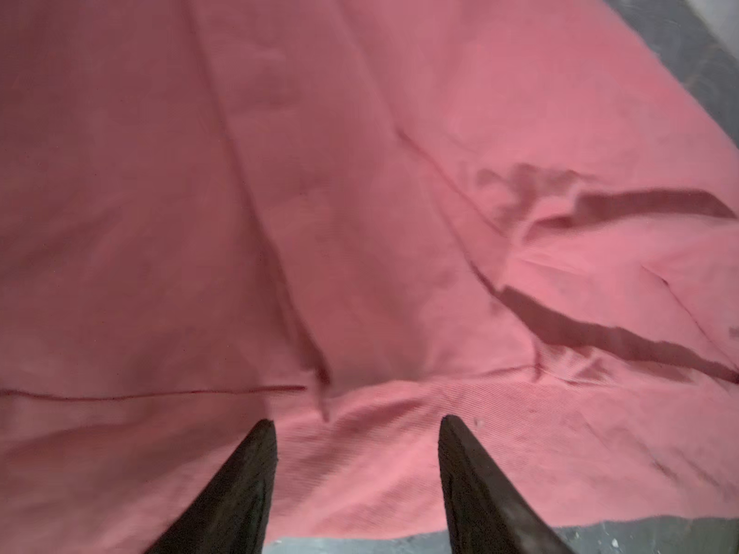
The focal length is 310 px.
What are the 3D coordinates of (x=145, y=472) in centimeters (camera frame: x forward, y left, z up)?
(10.2, 7.4, -6.0)

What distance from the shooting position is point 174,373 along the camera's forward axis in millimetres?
102

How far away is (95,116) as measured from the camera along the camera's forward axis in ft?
0.279

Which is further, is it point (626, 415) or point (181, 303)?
point (626, 415)

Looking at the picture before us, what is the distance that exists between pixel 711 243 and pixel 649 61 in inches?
4.87

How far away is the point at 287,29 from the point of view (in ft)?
0.339

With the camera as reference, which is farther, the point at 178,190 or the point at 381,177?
the point at 381,177

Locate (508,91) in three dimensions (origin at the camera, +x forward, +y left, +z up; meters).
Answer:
(0.142, -0.064, 0.080)

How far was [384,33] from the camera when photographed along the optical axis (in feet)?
0.385

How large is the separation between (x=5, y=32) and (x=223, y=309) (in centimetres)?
8.9

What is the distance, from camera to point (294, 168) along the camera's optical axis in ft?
0.360

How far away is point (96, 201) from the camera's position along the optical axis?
87 millimetres

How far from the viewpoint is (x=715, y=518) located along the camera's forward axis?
0.304 meters

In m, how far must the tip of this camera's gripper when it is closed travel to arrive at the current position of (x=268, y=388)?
0.040

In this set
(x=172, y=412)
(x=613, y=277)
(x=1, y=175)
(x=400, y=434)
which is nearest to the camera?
(x=1, y=175)

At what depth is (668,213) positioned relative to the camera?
19.1cm

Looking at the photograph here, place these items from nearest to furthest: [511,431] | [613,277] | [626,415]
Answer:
[511,431], [613,277], [626,415]

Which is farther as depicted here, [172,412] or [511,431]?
[511,431]

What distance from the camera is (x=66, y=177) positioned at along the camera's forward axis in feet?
0.275

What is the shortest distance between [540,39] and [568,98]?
1.21 inches

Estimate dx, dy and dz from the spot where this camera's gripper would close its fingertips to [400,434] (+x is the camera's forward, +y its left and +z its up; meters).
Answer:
(0.044, -0.017, -0.017)

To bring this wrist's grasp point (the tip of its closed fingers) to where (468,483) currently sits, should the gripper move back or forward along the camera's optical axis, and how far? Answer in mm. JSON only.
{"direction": "back", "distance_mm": 22}

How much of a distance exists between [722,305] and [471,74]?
26.4cm

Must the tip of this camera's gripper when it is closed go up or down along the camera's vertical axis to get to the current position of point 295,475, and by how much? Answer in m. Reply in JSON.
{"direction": "down", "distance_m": 0.025}

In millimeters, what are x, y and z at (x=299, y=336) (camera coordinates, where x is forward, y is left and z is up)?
(118, 27, -21)

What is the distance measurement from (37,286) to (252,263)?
2.28 inches

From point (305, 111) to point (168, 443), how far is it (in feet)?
0.385
